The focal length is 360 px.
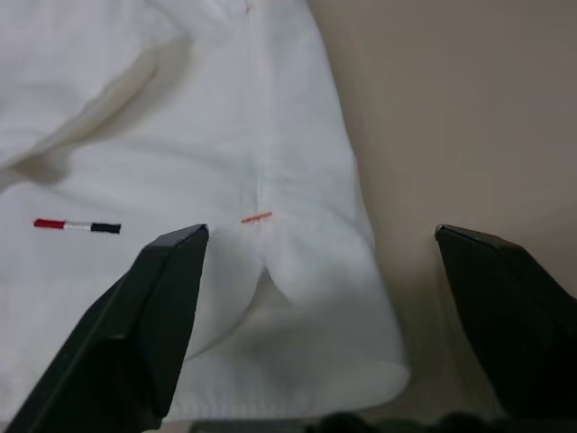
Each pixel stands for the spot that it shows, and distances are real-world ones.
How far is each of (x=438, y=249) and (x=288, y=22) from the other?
117mm

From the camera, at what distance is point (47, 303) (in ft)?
0.368

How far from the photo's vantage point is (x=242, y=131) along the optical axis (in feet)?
0.444

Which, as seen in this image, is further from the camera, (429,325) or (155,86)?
(155,86)

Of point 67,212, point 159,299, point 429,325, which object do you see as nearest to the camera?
point 159,299

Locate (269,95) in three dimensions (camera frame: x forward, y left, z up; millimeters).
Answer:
(135, 7, 47)

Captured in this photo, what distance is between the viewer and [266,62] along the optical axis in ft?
0.473

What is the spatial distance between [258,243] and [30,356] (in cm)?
7.6

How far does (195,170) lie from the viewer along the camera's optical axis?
12.8 centimetres

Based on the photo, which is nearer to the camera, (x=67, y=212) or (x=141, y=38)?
(x=67, y=212)

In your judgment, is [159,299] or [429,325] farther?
[429,325]

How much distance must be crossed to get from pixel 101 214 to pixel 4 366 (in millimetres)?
54

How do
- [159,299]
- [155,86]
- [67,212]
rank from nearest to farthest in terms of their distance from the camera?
[159,299] < [67,212] < [155,86]

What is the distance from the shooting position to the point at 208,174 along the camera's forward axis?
0.126m

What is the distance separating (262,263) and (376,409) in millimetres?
48

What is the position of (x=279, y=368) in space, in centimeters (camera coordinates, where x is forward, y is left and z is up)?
(9.5, 0.2, -4.0)

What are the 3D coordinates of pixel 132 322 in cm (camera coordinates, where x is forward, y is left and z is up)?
(6.0, 2.7, -1.8)

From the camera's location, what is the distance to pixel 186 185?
0.126 meters

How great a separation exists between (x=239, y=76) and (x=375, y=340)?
12.0 cm

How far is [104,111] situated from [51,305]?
8.8cm

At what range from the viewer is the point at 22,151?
0.472 ft

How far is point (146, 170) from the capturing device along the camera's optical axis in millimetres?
133

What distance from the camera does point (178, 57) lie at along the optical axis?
168 millimetres
